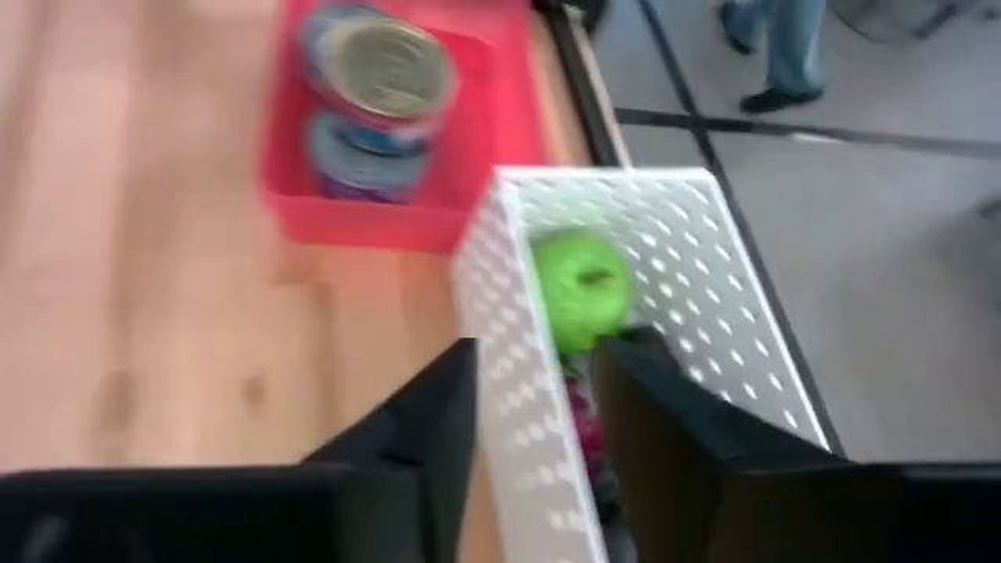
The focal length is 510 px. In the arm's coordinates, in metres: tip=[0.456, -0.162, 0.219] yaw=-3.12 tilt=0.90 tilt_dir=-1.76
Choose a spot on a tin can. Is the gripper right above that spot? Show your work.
Tin can: pixel (366, 177)
Going straight down, the gripper lands at: (416, 488)
Error right in the picture ≈ -0.054 m
Error up in the picture ≈ 0.190 m
Picture right, in the arm's axes = (cos(yaw), sin(yaw)) = (cos(-3.12), sin(-3.12)) = (-1.000, -0.022)
Picture up, in the arm's axes = (-sin(yaw), cos(yaw)) = (0.022, -1.000)
Move = error right × picture right + error up × picture up = -0.054 × (-1.000, -0.022) + 0.190 × (0.022, -1.000) = (0.058, -0.189) m
New position = tip + move = (0.456, -0.162) + (0.058, -0.189) = (0.514, -0.351) m
Distance to move = √(0.058² + (-0.189)²) = 0.198 m
Lined up (within 0.02 m)? 0.198 ≥ 0.02, so no
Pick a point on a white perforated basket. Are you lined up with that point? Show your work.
White perforated basket: pixel (659, 211)
Going straight down, the gripper lands at: (416, 488)
Error right in the picture ≈ 0.139 m
Error up in the picture ≈ 0.169 m
Picture right, in the arm's axes = (cos(yaw), sin(yaw)) = (cos(-3.12), sin(-3.12)) = (-1.000, -0.022)
Picture up, in the arm's axes = (-sin(yaw), cos(yaw)) = (0.022, -1.000)
Move = error right × picture right + error up × picture up = 0.139 × (-1.000, -0.022) + 0.169 × (0.022, -1.000) = (-0.135, -0.172) m
New position = tip + move = (0.456, -0.162) + (-0.135, -0.172) = (0.321, -0.334) m
Distance to move = √((-0.135)² + (-0.172)²) = 0.219 m
Lined up (within 0.02 m)? 0.219 ≥ 0.02, so no
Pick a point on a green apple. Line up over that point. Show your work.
Green apple: pixel (585, 279)
Going straight down, the gripper lands at: (416, 488)
Error right in the picture ≈ 0.086 m
Error up in the picture ≈ 0.115 m
Picture right, in the arm's axes = (cos(yaw), sin(yaw)) = (cos(-3.12), sin(-3.12)) = (-1.000, -0.022)
Picture up, in the arm's axes = (-sin(yaw), cos(yaw)) = (0.022, -1.000)
Move = error right × picture right + error up × picture up = 0.086 × (-1.000, -0.022) + 0.115 × (0.022, -1.000) = (-0.083, -0.117) m
New position = tip + move = (0.456, -0.162) + (-0.083, -0.117) = (0.373, -0.279) m
Distance to move = √((-0.083)² + (-0.117)²) = 0.143 m
Lined up before moving (within 0.02 m)? 0.143 ≥ 0.02, so no
